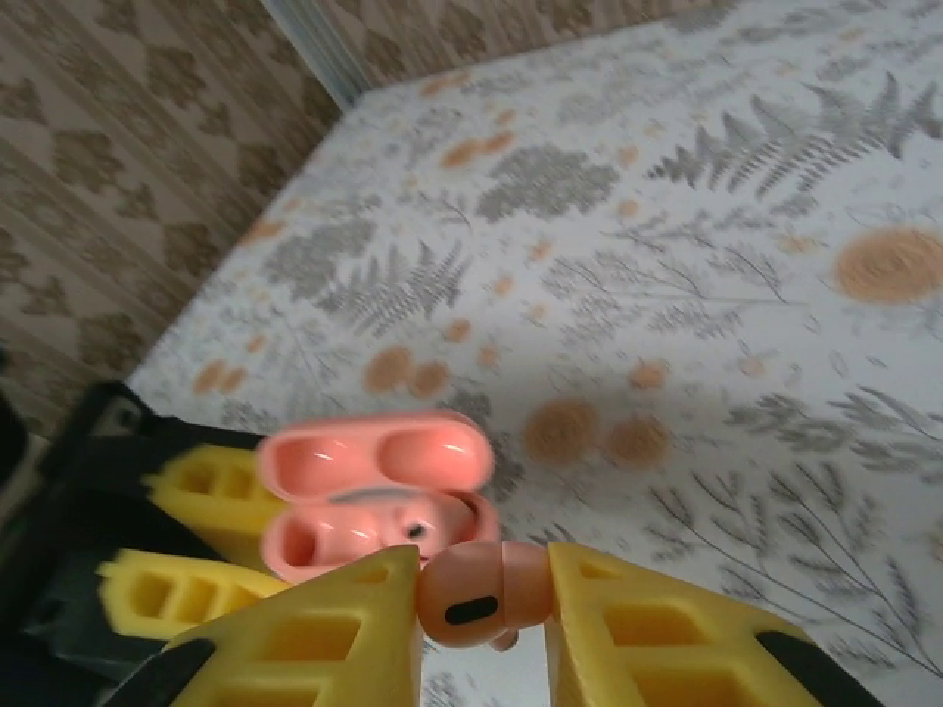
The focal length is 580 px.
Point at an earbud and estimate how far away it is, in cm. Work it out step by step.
Position in the image: (482, 592)
Edges: (484, 542), (484, 642)
Span in pixels = 642 - 542 = 100 px
True span ≈ 1.4 cm
Distance from the camera = focal length × true span / span in pixels = 580 × 1.4 / 100 = 8.1 cm
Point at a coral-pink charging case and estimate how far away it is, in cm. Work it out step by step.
Position in the image: (369, 485)
Edges: (290, 503), (484, 482)
Span in pixels = √((484 - 290)² + (503 - 482)²) = 195 px
True span ≈ 5.2 cm
Distance from the camera = focal length × true span / span in pixels = 580 × 5.2 / 195 = 15.5 cm
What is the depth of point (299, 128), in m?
0.786
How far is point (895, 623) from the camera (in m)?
0.189
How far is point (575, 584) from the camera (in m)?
0.076
